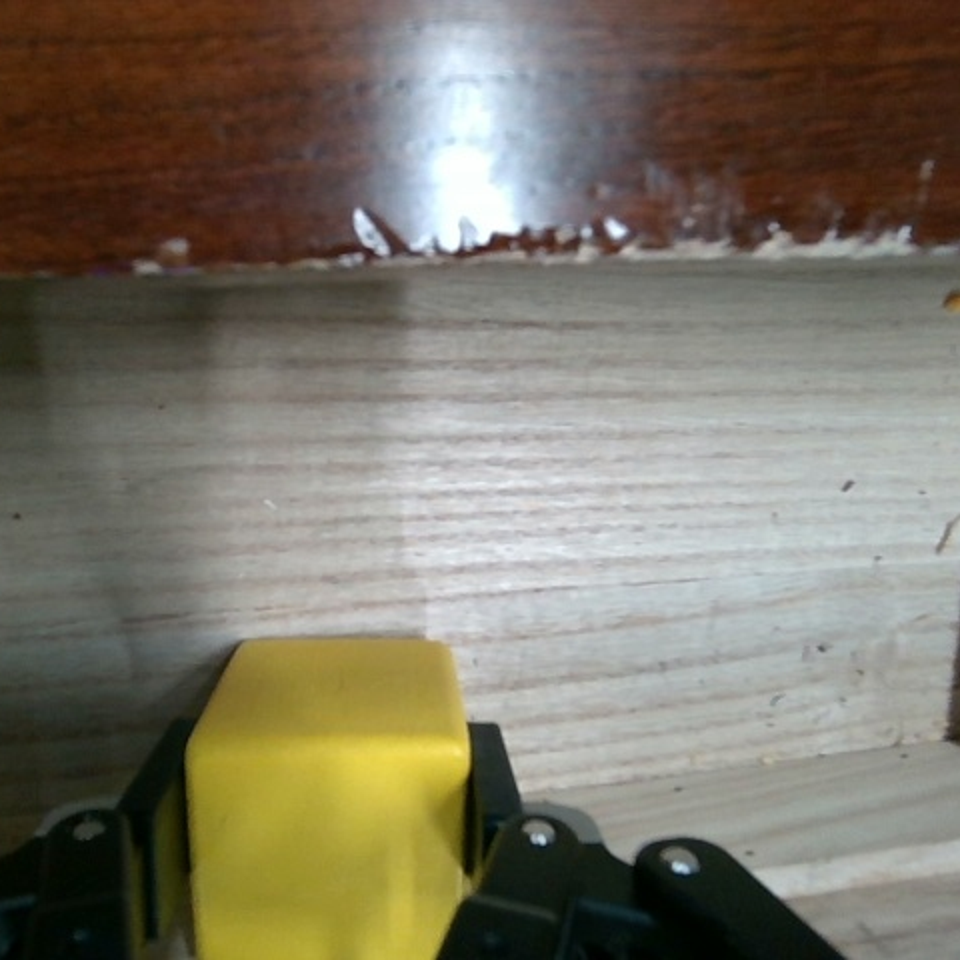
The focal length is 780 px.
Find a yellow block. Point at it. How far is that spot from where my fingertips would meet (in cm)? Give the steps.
Where the fingertips would meet: pixel (339, 765), depth ~ 16.4 cm
Yellow block: pixel (331, 745), depth ~ 12.9 cm
Ahead = object depth - fingertip depth = 12.9 - 16.4 = -3.5 cm
Right of the fingertips ~ 0.1 cm
Down from the fingertips ~ -1.6 cm
Distance = sqrt(ahead**2 + right**2 + down**2) = sqrt((-3.5)**2 + 0.1**2 + (-1.6)**2) = 3.8 cm
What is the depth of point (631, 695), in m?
0.204
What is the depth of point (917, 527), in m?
0.211
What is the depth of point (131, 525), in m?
0.174
